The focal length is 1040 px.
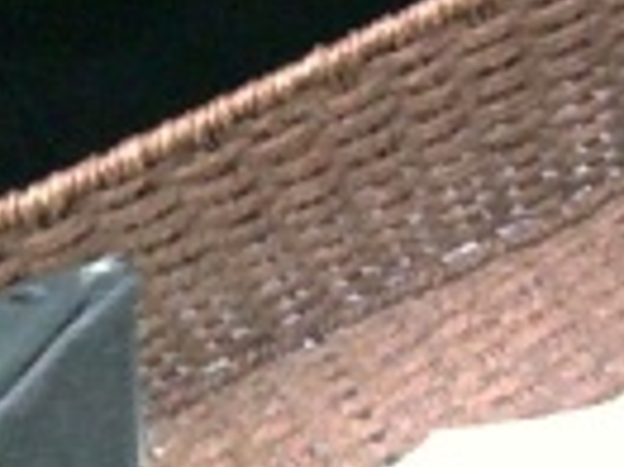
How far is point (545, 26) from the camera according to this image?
0.337m

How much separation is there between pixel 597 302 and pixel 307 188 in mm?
113

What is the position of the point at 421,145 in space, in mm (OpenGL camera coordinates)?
(39, 30, -355)

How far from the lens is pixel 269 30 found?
3.394 ft

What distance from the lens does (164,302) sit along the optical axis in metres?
0.364

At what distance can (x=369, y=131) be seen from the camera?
0.345 meters

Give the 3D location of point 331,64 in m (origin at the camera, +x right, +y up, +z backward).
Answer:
(0.007, 0.052, -0.322)

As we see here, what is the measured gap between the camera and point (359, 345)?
15.32 inches

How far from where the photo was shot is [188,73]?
1035mm

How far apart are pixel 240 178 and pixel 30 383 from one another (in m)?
0.262

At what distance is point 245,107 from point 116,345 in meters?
0.235

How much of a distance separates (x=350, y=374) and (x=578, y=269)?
93 mm

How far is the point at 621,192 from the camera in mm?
395

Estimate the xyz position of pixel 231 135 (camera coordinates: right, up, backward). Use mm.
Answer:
(-24, 30, -328)

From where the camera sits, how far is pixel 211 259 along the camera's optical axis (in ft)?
1.173

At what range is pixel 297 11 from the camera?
103.0cm

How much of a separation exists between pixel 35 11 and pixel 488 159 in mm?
673

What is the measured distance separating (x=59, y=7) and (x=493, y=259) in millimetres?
663
